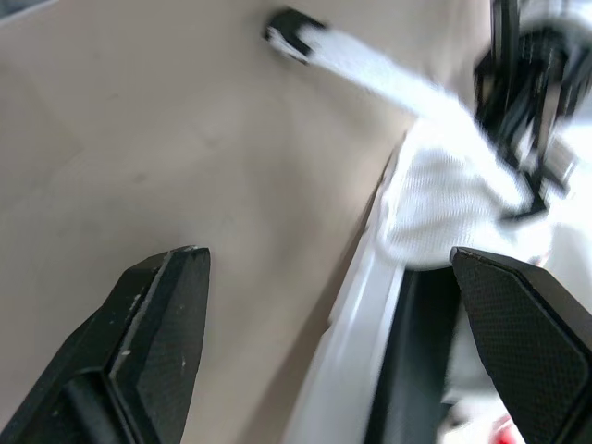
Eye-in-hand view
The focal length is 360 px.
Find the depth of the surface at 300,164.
In this image, the depth of the surface at 300,164 is roughly 138 millimeters.
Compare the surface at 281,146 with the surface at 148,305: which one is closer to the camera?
Between the surface at 281,146 and the surface at 148,305, the one more in the foreground is the surface at 148,305.
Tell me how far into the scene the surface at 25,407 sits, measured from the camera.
The camera sees the surface at 25,407 at a depth of 55 millimeters.
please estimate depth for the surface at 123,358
The surface at 123,358 appears at a camera distance of 57 millimeters.
